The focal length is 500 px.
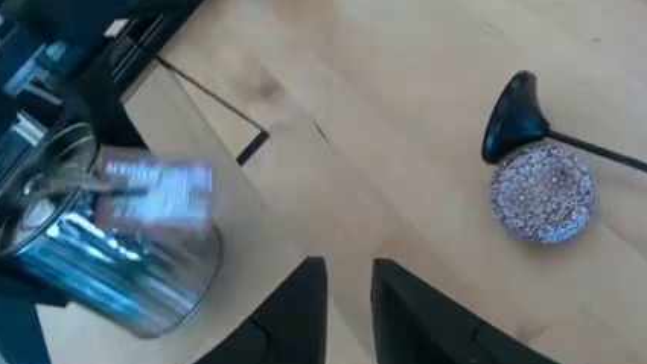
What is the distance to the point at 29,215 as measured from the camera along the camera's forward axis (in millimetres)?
219

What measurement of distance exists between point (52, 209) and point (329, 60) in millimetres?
339

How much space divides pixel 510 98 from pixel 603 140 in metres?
0.081

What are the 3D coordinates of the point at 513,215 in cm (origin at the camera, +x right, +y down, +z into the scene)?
(12.5, 2.2, 32.8)

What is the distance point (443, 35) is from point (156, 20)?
385mm

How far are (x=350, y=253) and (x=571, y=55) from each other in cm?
23.1

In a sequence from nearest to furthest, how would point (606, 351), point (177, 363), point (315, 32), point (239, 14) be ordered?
1. point (177, 363)
2. point (606, 351)
3. point (315, 32)
4. point (239, 14)

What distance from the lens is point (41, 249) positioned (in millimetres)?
210

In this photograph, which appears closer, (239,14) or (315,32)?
(315,32)

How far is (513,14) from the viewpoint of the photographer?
1.367ft

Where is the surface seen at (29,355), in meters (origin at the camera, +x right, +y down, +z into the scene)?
(-0.660, 0.389, 1.068)

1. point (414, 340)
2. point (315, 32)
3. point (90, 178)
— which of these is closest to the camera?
point (414, 340)

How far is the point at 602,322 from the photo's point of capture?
317 millimetres

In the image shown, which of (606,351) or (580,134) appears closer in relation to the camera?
(606,351)

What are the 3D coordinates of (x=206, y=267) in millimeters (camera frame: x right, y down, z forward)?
(-66, 48, 273)

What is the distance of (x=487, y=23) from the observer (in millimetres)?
426

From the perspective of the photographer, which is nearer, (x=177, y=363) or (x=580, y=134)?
(x=177, y=363)

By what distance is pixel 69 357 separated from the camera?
1.095 feet

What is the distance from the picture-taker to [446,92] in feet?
1.391

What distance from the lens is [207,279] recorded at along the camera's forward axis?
0.905 feet

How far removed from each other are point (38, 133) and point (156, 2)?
0.214 metres

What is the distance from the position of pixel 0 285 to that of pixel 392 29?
1.257 feet

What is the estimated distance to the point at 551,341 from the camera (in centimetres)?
32.6
